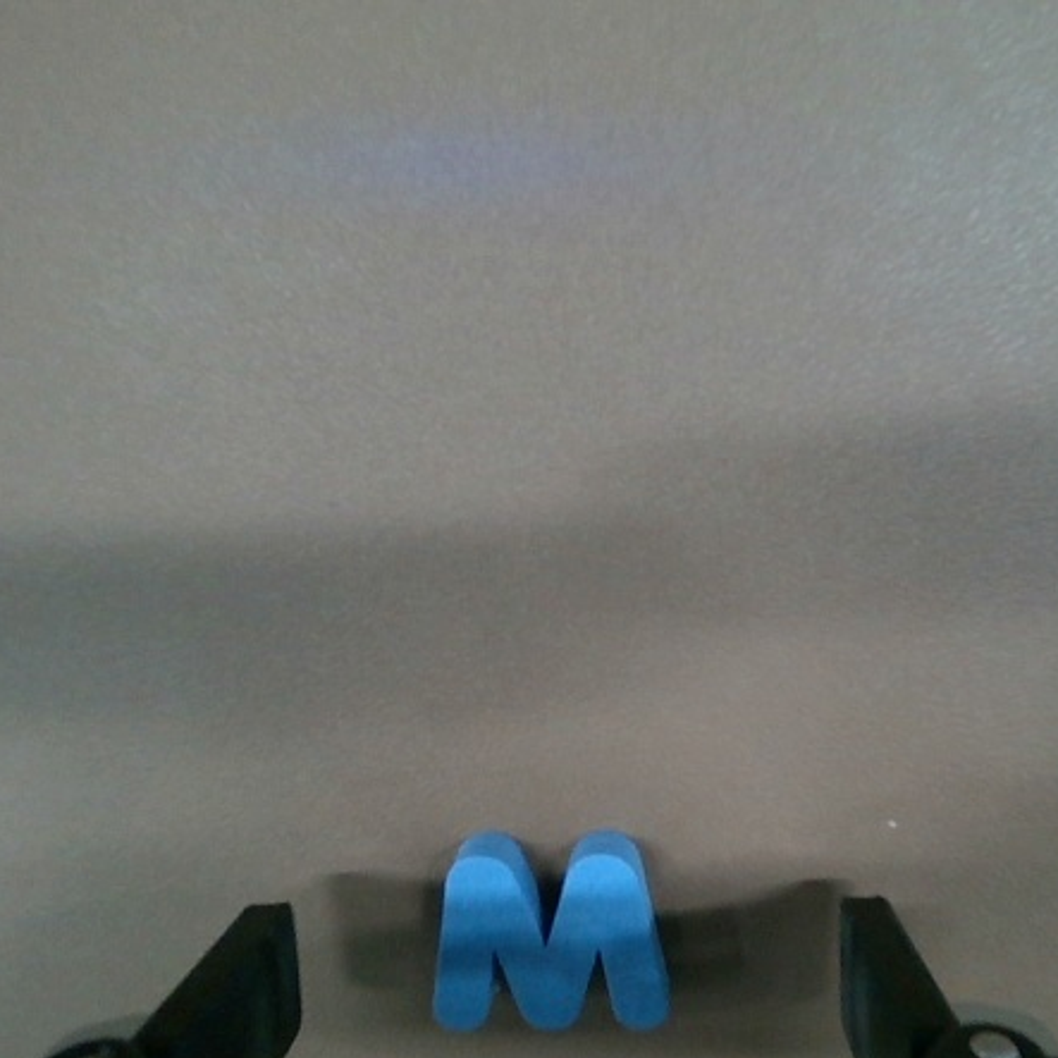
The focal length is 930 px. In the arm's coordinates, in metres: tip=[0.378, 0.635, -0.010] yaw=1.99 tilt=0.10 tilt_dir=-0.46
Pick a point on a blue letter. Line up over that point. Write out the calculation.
Blue letter: at (490, 918)
Where the gripper would land: (570, 913)
Gap right in the picture ≈ -0.010 m
Gap up in the picture ≈ 0.009 m
Picture right, in the arm's axes = (cos(yaw), sin(yaw)) = (cos(1.99), sin(1.99)) = (-0.407, 0.913)
Picture up, in the arm's axes = (-sin(yaw), cos(yaw)) = (-0.913, -0.407)
Move = gap right × picture right + gap up × picture up = -0.010 × (-0.407, 0.913) + 0.009 × (-0.913, -0.407) = (-0.004, -0.013) m
Target = tip + move = (0.378, 0.635) + (-0.004, -0.013) = (0.374, 0.622) m
Length of the move = √((-0.004)² + (-0.013)²) = 0.014 m
Lined up already (within 0.02 m)? 0.014 < 0.02, so yes
